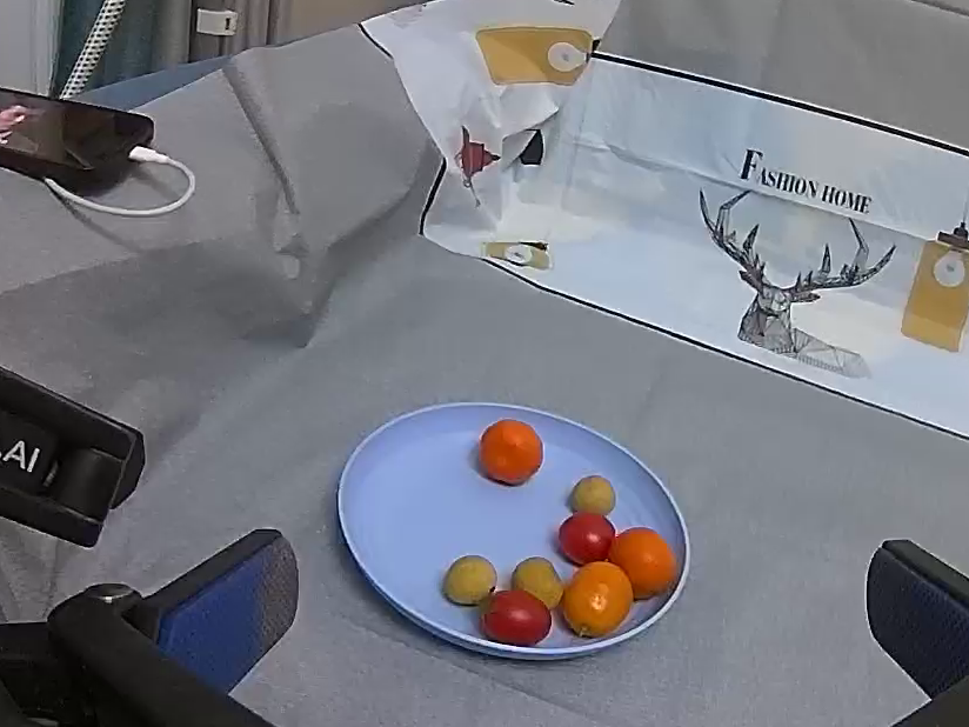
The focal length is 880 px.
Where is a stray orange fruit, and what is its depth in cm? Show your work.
Location: (640, 552)
Edge pixels: (622, 531), (666, 588)
Span in pixels = sqrt((666 - 622)^2 + (588 - 531)^2) = 72 px
Physical span ≈ 3.9 cm
Depth = focal length * physical span / span in pixels = 880 * 3.9 / 72 = 47.7 cm
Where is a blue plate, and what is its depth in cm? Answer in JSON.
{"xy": [418, 504], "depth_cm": 48.2}
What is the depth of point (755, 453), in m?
0.60
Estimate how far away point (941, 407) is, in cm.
70.0
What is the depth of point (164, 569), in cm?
39.8
